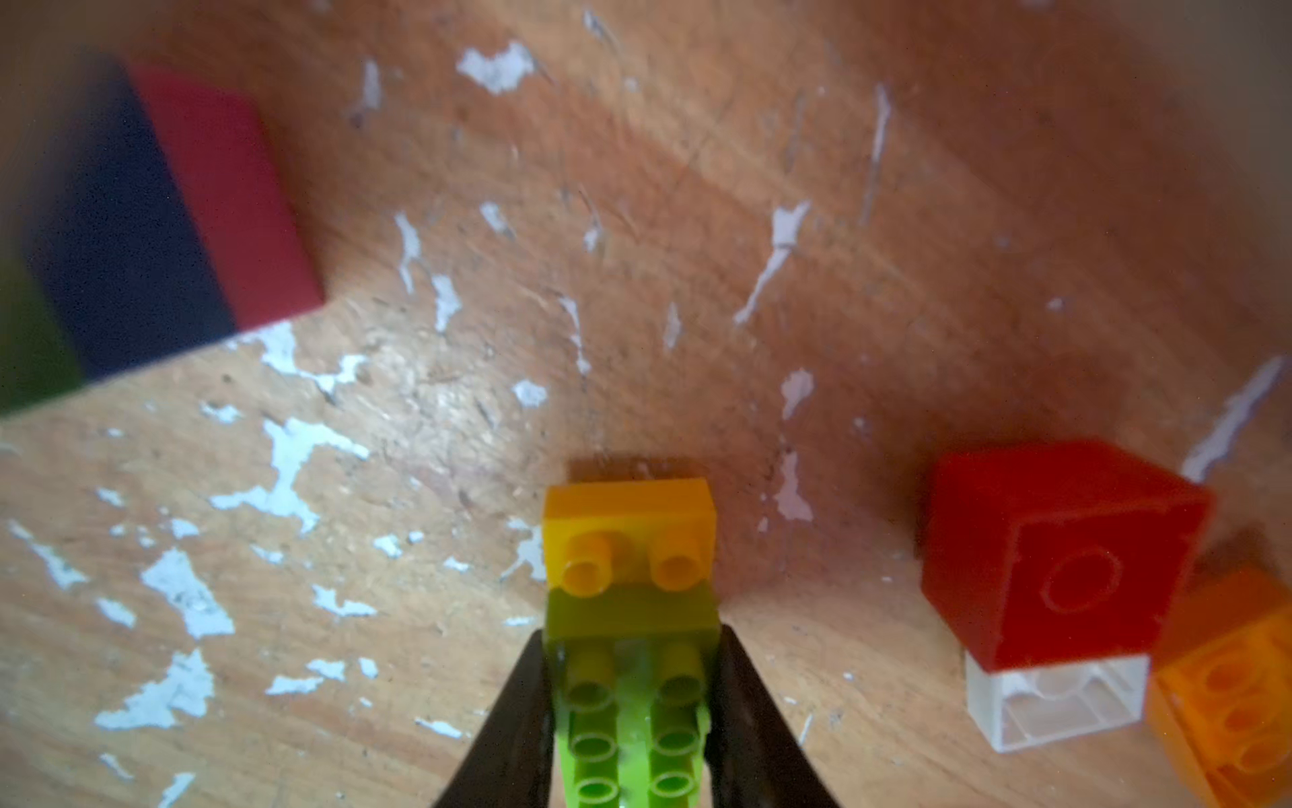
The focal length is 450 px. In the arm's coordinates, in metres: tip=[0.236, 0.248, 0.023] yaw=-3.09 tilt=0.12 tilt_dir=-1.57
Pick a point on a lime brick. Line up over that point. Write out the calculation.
Lime brick: at (632, 728)
Spot straight below the gripper: (635, 651)
Offset right in the picture ≈ 0.000 m
Offset up in the picture ≈ -0.007 m
Picture right, in the arm's axes = (cos(yaw), sin(yaw)) = (cos(-3.09), sin(-3.09)) = (-0.999, -0.052)
Picture up, in the arm's axes = (-sin(yaw), cos(yaw)) = (0.052, -0.999)
Move = offset right × picture right + offset up × picture up = 0.000 × (-0.999, -0.052) + (-0.007) × (0.052, -0.999) = (0.000, 0.007) m
Goal = tip + move = (0.236, 0.248) + (0.000, 0.007) = (0.236, 0.255) m
Distance to move = √(0.000² + 0.007²) = 0.007 m
Already lined up (within 0.02 m)? 0.007 < 0.02, so yes
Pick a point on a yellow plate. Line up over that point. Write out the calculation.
Yellow plate: at (630, 518)
Spot straight below the gripper: (635, 651)
Offset right in the picture ≈ -0.001 m
Offset up in the picture ≈ 0.032 m
Picture right, in the arm's axes = (cos(yaw), sin(yaw)) = (cos(-3.09), sin(-3.09)) = (-0.999, -0.052)
Picture up, in the arm's axes = (-sin(yaw), cos(yaw)) = (0.052, -0.999)
Move = offset right × picture right + offset up × picture up = -0.001 × (-0.999, -0.052) + 0.032 × (0.052, -0.999) = (0.003, -0.032) m
Goal = tip + move = (0.236, 0.248) + (0.003, -0.032) = (0.239, 0.216) m
Distance to move = √(0.003² + (-0.032)²) = 0.032 m
Already lined up (within 0.02 m)? 0.032 ≥ 0.02, so no
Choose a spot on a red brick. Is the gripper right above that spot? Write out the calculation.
Red brick: at (1063, 552)
Spot straight below the gripper: (635, 651)
Offset right in the picture ≈ 0.072 m
Offset up in the picture ≈ 0.031 m
Picture right, in the arm's axes = (cos(yaw), sin(yaw)) = (cos(-3.09), sin(-3.09)) = (-0.999, -0.052)
Picture up, in the arm's axes = (-sin(yaw), cos(yaw)) = (0.052, -0.999)
Move = offset right × picture right + offset up × picture up = 0.072 × (-0.999, -0.052) + 0.031 × (0.052, -0.999) = (-0.070, -0.035) m
Goal = tip + move = (0.236, 0.248) + (-0.070, -0.035) = (0.166, 0.213) m
Distance to move = √((-0.070)² + (-0.035)²) = 0.078 m
Lined up (within 0.02 m)? 0.078 ≥ 0.02, so no
